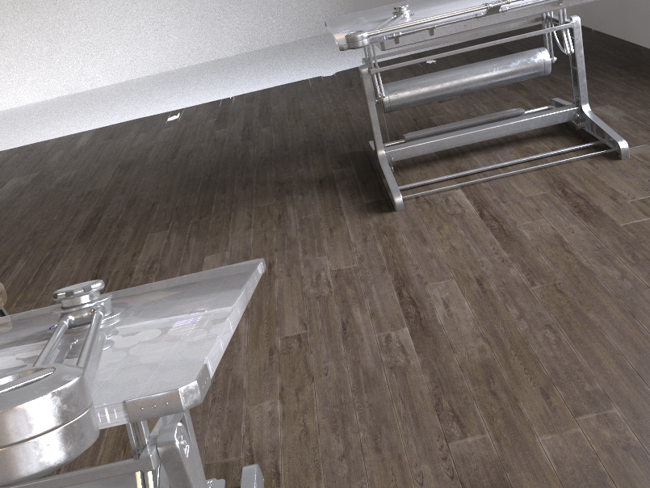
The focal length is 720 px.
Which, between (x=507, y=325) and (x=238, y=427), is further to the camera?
(x=507, y=325)

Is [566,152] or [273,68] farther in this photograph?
[273,68]

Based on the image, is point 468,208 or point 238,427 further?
point 468,208

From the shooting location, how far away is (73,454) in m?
0.60

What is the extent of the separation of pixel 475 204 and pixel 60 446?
2692 millimetres

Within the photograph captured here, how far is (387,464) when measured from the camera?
188 cm

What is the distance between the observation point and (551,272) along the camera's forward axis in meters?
2.51

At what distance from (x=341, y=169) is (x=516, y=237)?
1.32m

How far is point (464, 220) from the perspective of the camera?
3.01 meters

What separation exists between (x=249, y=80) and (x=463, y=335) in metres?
4.67

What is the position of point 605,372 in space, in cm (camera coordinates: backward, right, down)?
(-201, 77, 35)

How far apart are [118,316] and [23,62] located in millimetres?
7380

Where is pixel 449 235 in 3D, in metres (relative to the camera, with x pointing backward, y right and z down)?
(-2.92, 0.50, -0.04)

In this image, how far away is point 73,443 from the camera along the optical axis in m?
0.60

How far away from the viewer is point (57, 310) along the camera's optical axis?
1269 mm

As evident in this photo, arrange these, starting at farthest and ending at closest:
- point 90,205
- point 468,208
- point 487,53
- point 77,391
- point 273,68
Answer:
point 273,68, point 487,53, point 90,205, point 468,208, point 77,391

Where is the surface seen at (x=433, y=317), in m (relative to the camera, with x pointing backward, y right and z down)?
(-2.42, 0.36, 0.24)

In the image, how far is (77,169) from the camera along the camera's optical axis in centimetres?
501

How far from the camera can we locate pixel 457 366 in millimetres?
2168

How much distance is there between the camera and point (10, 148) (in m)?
6.09

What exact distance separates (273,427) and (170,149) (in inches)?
127

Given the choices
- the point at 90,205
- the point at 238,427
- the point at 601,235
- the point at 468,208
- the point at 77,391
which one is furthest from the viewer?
the point at 90,205

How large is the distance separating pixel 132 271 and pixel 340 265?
101 centimetres
